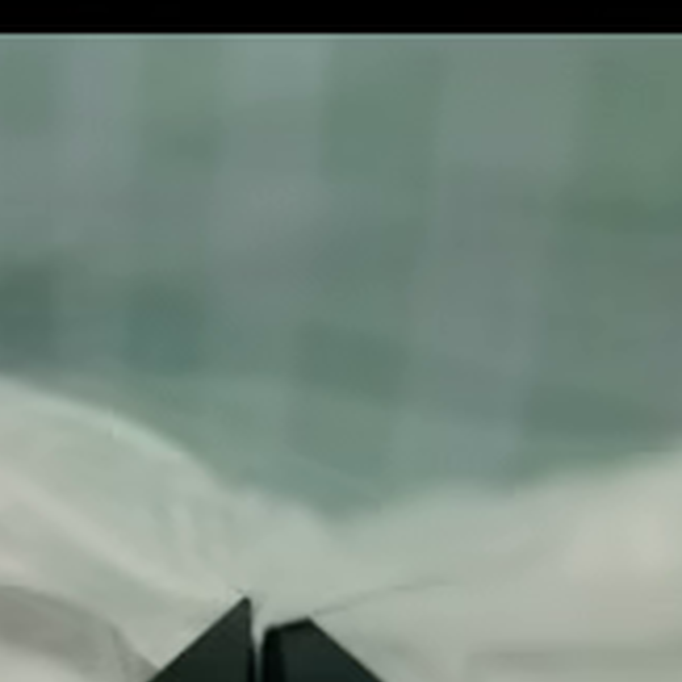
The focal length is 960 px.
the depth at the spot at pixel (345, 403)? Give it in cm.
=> Close to 30 cm.
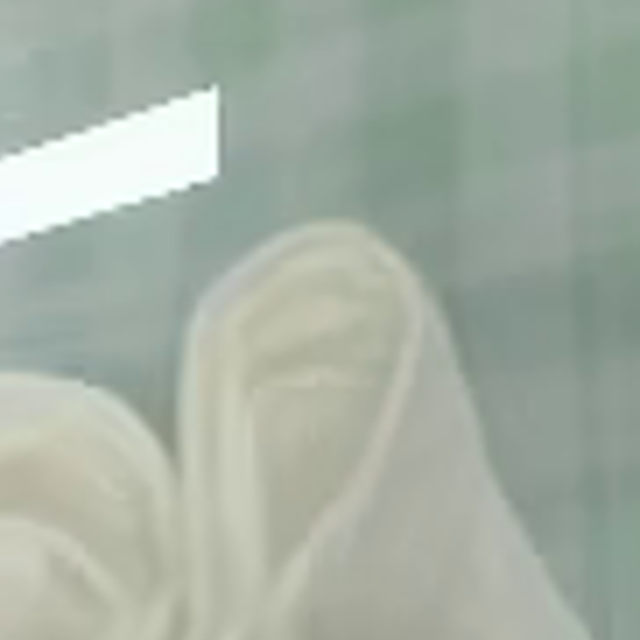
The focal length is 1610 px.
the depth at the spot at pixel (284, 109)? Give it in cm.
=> Close to 63 cm.
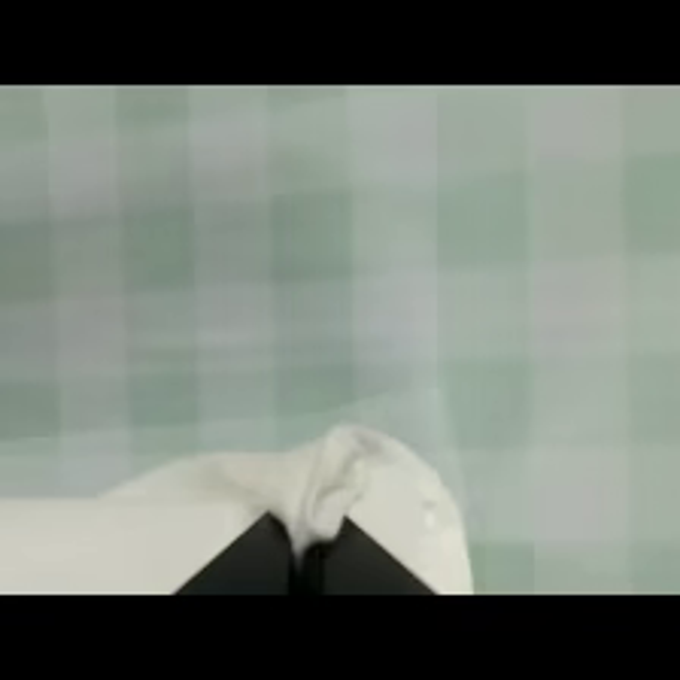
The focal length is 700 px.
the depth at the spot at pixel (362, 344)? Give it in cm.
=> Close to 34 cm.
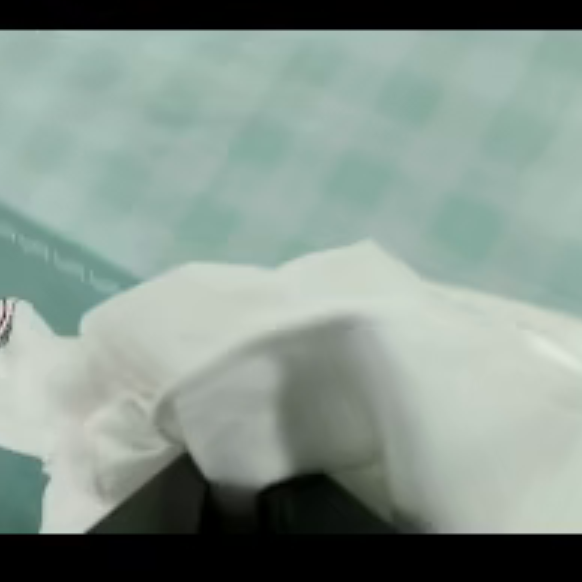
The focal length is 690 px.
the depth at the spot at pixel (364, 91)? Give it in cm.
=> Close to 49 cm.
